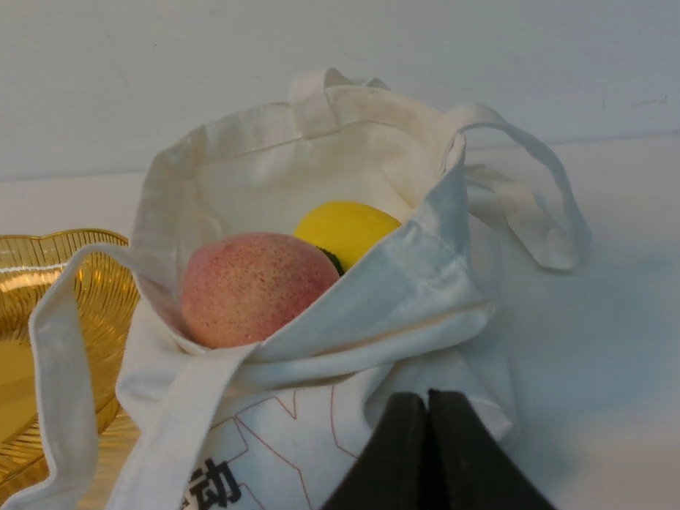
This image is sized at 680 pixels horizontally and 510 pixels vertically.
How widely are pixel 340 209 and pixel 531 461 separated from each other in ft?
0.565

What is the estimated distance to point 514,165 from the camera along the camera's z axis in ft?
1.703

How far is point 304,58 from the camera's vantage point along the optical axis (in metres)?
0.558

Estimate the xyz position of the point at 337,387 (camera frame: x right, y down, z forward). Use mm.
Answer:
(-1, 51, 256)

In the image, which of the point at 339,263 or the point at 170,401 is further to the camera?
the point at 339,263

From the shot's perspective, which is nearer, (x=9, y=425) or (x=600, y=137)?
(x=9, y=425)

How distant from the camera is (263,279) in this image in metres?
0.301

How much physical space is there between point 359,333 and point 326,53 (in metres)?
0.350

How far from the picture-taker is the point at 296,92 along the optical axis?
0.418 metres

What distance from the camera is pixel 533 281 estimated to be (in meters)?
0.404

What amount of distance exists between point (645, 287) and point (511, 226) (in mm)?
97

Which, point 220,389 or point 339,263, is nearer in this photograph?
point 220,389

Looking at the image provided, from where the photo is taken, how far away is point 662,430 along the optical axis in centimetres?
29.5

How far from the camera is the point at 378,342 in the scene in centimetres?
26.6

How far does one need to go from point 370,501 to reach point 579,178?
0.460m

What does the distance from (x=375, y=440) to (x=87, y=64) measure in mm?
584

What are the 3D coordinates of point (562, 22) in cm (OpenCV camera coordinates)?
(16.9, -17.7, 49.6)

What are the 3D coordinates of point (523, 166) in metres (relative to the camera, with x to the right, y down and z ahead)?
(0.145, -0.070, 0.516)

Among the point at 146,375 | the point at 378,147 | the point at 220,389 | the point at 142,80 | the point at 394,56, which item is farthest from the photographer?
the point at 142,80

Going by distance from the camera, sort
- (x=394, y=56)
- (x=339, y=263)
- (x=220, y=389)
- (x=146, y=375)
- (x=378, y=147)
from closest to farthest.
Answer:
(x=220, y=389) → (x=146, y=375) → (x=339, y=263) → (x=378, y=147) → (x=394, y=56)

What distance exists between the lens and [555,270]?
0.407 metres

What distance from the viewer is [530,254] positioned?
42.6 centimetres

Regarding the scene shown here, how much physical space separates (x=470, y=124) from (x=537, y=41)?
0.780 ft
